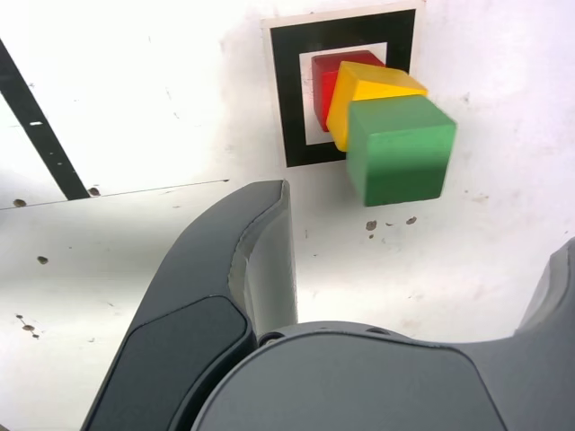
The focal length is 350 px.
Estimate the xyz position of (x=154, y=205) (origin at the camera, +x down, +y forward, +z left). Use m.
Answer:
(-0.009, 0.307, 0.114)

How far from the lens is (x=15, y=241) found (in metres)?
0.319

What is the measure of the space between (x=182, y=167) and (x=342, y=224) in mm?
155

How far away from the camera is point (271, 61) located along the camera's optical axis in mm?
243

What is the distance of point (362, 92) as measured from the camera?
181 mm

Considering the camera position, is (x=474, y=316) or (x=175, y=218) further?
(x=474, y=316)

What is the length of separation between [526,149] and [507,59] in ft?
0.287

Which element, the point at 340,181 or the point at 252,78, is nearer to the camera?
the point at 252,78

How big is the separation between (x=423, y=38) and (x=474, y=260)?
250 millimetres

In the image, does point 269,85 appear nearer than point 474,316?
Yes

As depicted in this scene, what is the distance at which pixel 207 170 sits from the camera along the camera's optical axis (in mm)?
290

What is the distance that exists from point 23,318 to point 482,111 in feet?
1.636

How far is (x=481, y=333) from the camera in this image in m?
0.469

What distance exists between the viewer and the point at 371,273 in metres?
0.382

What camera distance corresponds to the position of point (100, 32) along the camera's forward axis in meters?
0.223

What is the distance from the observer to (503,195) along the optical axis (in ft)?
1.084

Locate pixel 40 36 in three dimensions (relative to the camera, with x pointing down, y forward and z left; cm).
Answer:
(-11.5, 22.2, 15.6)

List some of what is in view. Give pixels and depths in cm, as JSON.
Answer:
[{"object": "green cube", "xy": [399, 150], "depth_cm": 15.8}, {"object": "yellow cube", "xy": [373, 89], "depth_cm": 18.0}, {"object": "narrow black strip", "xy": [36, 120], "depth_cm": 25.4}, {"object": "red cube", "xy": [326, 76], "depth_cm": 21.5}]
